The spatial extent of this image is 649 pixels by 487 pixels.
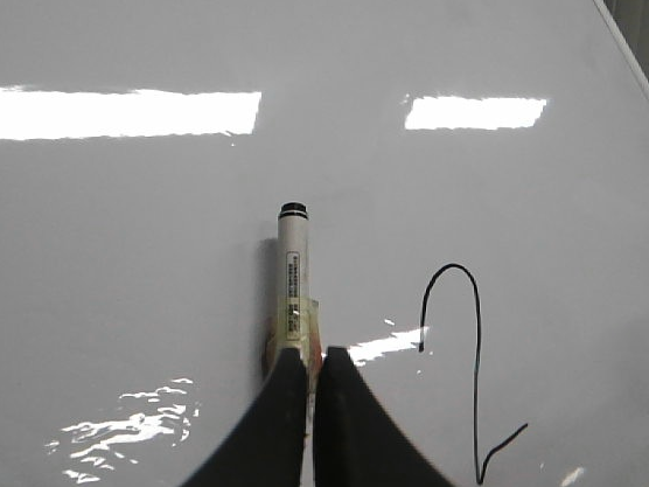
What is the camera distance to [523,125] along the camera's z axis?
477mm

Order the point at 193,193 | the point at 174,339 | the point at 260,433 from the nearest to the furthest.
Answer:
the point at 260,433 → the point at 174,339 → the point at 193,193

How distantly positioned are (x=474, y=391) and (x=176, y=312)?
0.175 metres

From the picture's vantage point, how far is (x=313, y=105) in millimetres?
357

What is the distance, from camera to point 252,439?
80 millimetres

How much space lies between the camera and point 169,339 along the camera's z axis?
0.838ft

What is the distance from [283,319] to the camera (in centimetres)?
26.4

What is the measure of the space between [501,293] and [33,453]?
11.02 inches

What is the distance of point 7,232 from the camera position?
0.238 m

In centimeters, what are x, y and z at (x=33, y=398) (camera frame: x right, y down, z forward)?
(-11.1, 5.9, 22.1)

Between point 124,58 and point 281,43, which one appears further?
point 281,43

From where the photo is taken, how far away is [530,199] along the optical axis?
44.0 centimetres

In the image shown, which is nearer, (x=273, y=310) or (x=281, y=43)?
(x=273, y=310)

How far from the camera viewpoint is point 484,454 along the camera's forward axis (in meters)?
0.318

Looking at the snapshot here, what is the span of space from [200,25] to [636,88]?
0.505 m

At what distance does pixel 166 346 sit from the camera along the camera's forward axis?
25.3cm

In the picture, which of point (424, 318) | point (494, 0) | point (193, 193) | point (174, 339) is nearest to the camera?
point (174, 339)

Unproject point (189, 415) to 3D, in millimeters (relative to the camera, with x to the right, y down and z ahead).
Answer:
(-58, 73, 248)

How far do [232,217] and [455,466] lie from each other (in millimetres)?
172

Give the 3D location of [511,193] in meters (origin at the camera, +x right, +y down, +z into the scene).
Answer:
(0.139, -0.037, 0.430)

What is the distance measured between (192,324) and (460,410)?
15.6 centimetres

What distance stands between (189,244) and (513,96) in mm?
334

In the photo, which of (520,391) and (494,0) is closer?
(520,391)
